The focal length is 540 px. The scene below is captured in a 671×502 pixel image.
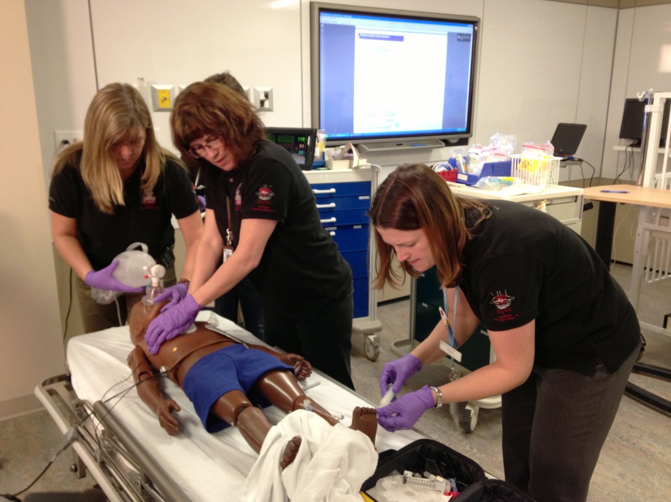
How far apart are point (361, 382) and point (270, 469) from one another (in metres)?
1.83

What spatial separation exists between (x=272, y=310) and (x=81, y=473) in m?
0.85

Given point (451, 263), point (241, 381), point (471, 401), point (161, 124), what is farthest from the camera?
point (161, 124)

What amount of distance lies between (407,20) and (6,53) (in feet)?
7.73

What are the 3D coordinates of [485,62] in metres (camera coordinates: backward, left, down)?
(-3.98, -1.10, -1.39)

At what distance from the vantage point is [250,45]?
3.06 meters

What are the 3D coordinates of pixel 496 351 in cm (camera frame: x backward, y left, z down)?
(-115, -34, 21)

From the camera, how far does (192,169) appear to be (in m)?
2.29

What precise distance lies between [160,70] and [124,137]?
132 centimetres

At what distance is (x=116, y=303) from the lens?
79.7 inches

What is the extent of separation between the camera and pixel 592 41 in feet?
15.3

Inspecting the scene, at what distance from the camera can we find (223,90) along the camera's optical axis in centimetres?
142

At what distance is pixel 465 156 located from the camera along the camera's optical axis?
8.89ft

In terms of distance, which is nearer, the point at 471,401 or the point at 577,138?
the point at 471,401

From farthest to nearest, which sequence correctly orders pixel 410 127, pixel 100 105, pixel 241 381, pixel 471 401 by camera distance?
1. pixel 410 127
2. pixel 471 401
3. pixel 100 105
4. pixel 241 381

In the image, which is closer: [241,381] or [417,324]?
[241,381]

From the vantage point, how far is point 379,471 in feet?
3.67

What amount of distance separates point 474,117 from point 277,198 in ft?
9.71

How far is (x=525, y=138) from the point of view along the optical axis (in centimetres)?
439

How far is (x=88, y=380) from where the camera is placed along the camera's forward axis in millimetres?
1596

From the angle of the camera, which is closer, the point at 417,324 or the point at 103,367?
the point at 103,367

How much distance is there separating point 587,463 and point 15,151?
91.3 inches

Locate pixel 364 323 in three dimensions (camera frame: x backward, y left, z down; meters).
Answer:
(-3.10, -0.17, 0.42)
